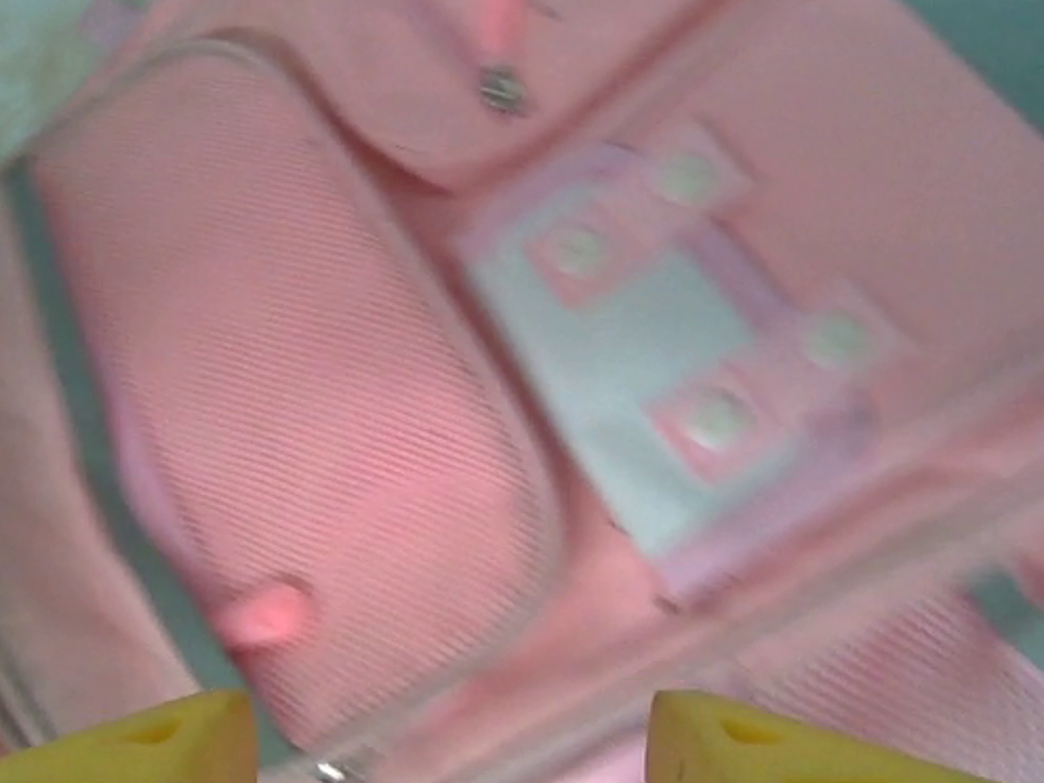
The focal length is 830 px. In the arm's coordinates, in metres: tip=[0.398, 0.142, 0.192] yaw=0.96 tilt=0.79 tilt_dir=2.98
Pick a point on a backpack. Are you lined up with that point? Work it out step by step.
Backpack: at (510, 320)
Where the gripper would land, going straight down: (646, 673)
Offset right in the picture ≈ -0.032 m
Offset up in the picture ≈ 0.095 m
Picture right, in the arm's axes = (cos(yaw), sin(yaw)) = (cos(0.96), sin(0.96)) = (0.574, 0.819)
Picture up, in the arm's axes = (-sin(yaw), cos(yaw)) = (-0.819, 0.574)
Move = offset right · picture right + offset up · picture up = -0.032 · (0.574, 0.819) + 0.095 · (-0.819, 0.574) = (-0.096, 0.028) m
New position = tip + move = (0.398, 0.142) + (-0.096, 0.028) = (0.302, 0.170) m
Length of the move = √((-0.096)² + 0.028²) = 0.100 m
Lined up (within 0.02 m)? 0.100 ≥ 0.02, so no
